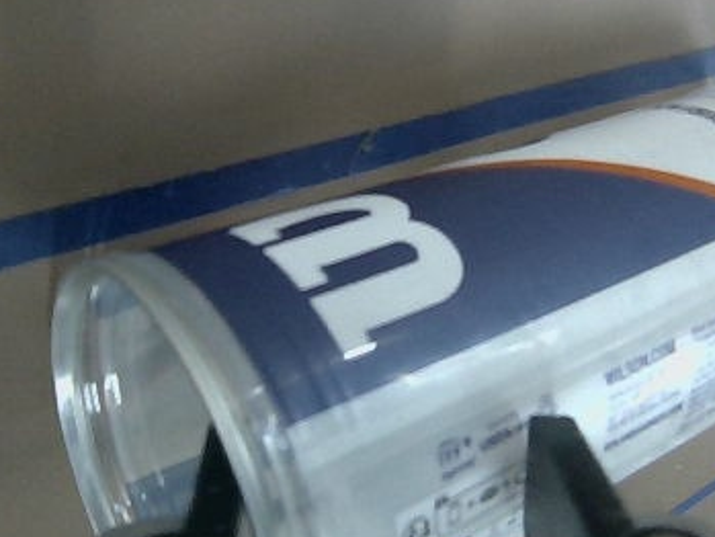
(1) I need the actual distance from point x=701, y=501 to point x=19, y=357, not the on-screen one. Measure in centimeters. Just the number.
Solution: 38.9
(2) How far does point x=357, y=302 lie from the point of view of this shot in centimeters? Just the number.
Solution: 14.5
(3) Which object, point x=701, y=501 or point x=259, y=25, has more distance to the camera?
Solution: point x=701, y=501
